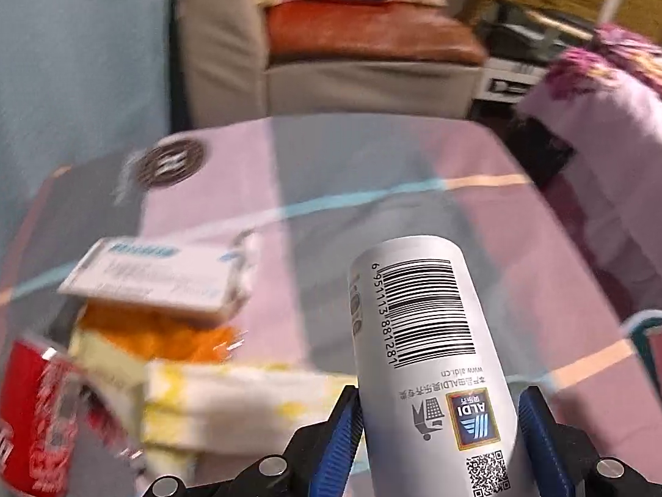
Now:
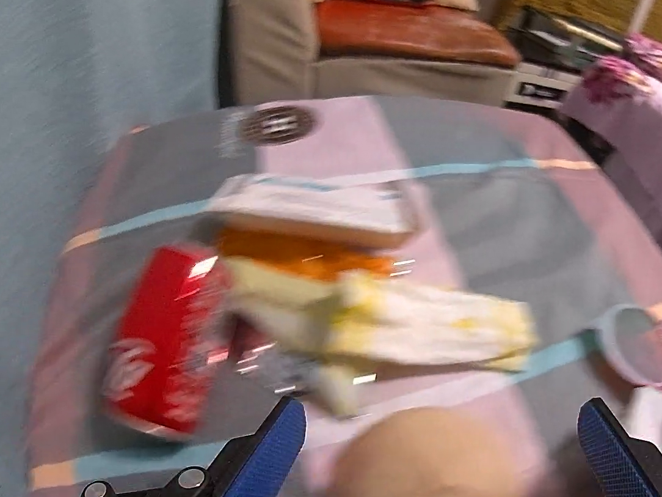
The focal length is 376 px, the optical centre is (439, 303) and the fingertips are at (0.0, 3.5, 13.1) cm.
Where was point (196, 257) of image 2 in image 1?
[41, 348]
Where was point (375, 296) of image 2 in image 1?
[181, 385]
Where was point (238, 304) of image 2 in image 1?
[92, 380]
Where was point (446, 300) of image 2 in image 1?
[269, 382]
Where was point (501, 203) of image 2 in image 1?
[380, 243]
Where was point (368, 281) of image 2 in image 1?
[173, 370]
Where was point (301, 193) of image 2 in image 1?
[140, 263]
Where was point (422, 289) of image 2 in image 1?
[243, 371]
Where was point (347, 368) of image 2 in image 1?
[166, 455]
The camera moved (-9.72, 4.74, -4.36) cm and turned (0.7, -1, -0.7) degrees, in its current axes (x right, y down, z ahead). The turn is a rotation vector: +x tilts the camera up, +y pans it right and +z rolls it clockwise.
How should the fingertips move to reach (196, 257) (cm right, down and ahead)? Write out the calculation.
In image 1: (41, 348)
Lens distortion: too large to triangulate
Estimated depth ~ 15.9 cm
Right of the camera ~ -12.1 cm
Down from the camera ~ -2.3 cm
From the fingertips = (right, down, depth) - fingertips = (-12.1, -2.3, 15.9) - (0.0, 3.5, 13.1) = (-12.1, -5.8, 2.8) cm
If I closed now, would that point be between the fingertips? no
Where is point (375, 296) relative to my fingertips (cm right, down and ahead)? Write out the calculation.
In image 1: (181, 385)
Lens distortion: too large to triangulate
Estimated depth ~ 20.2 cm
Right of the camera = (x - centre x) * depth / focal length = (375 - 439) * 20.2 / 376 = -3.4 cm
Down from the camera = (y - centre y) * depth / focal length = (296 - 303) * 20.2 / 376 = -0.4 cm
From the fingertips = (right, down, depth) - fingertips = (-3.4, -0.4, 20.2) - (0.0, 3.5, 13.1) = (-3.4, -3.9, 7.1) cm
If I closed now, would that point be between the fingertips? no
